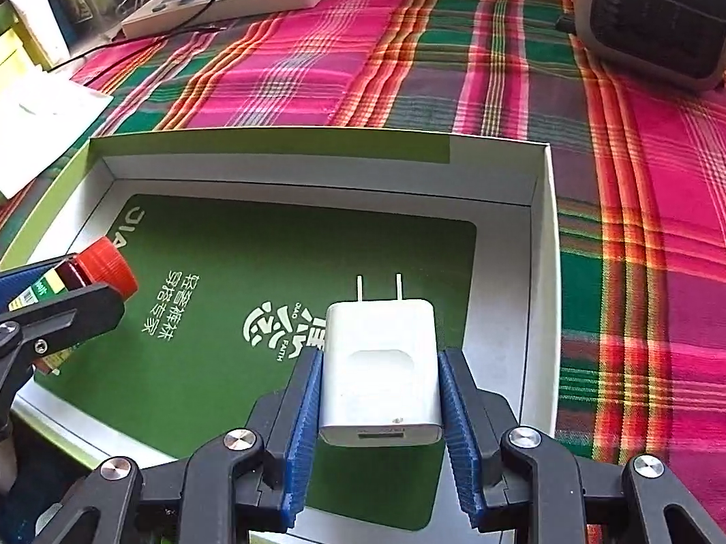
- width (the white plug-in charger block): 3.1 cm
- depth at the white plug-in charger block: 11.0 cm
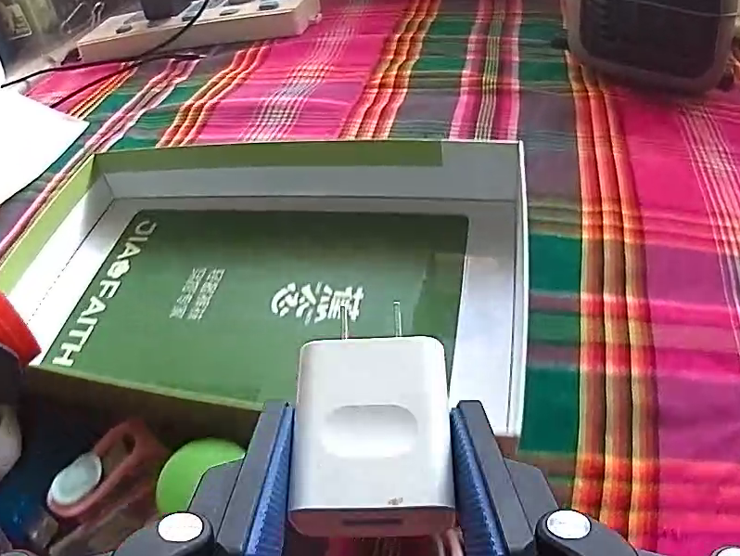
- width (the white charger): 3.1 cm
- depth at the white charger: 11.0 cm
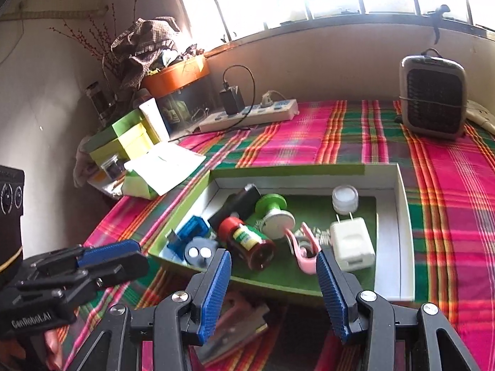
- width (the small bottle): 2.7 cm
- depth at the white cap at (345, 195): 21.4 cm
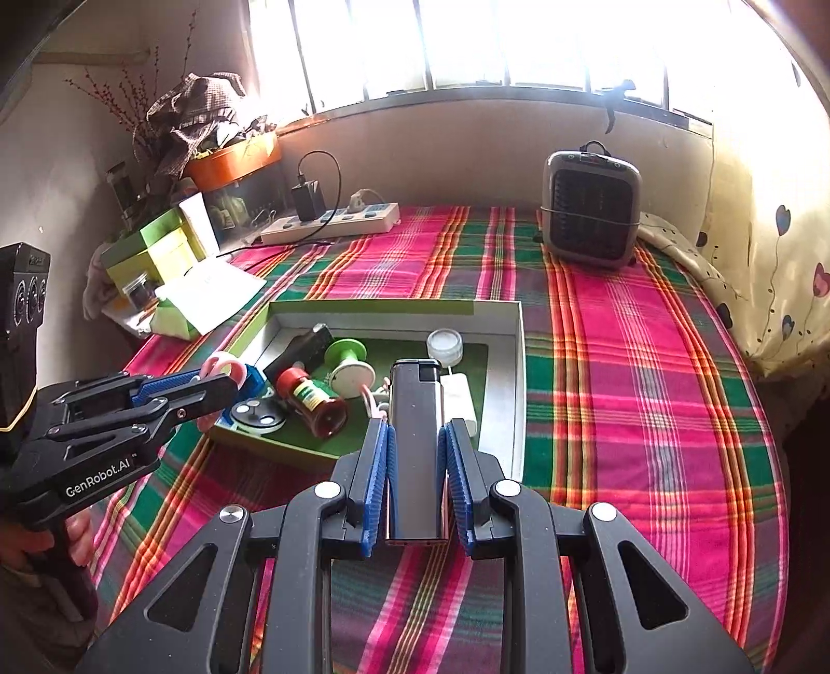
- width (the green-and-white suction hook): 2.8 cm
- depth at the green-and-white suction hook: 23.9 cm
